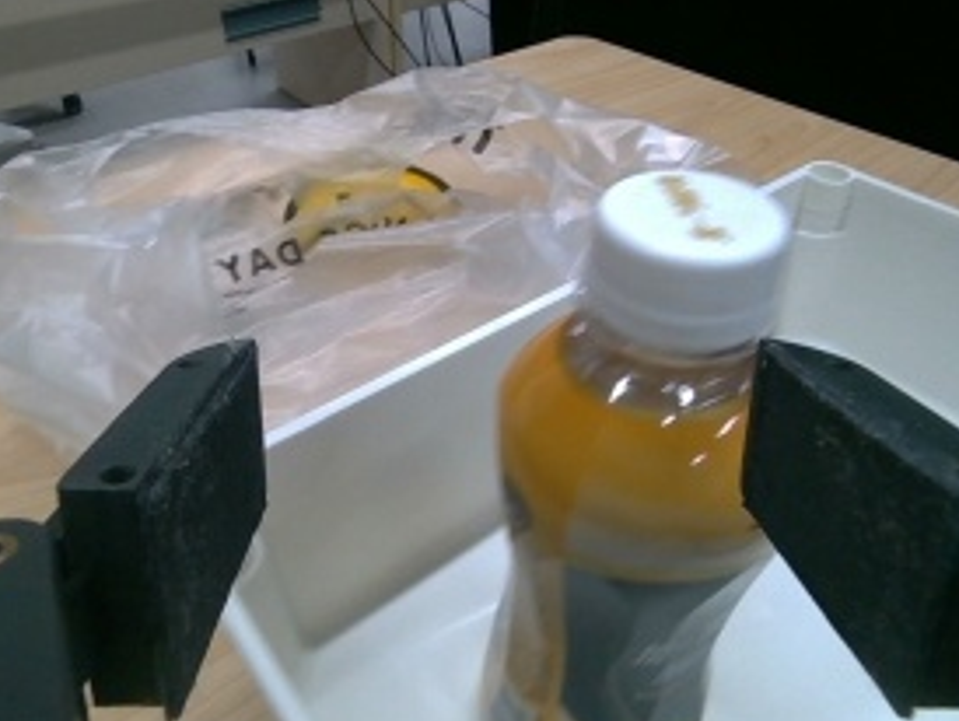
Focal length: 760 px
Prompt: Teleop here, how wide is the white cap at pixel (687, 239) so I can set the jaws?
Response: 0.028 m

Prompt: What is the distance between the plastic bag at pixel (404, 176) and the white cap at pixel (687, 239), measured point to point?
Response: 0.301 m

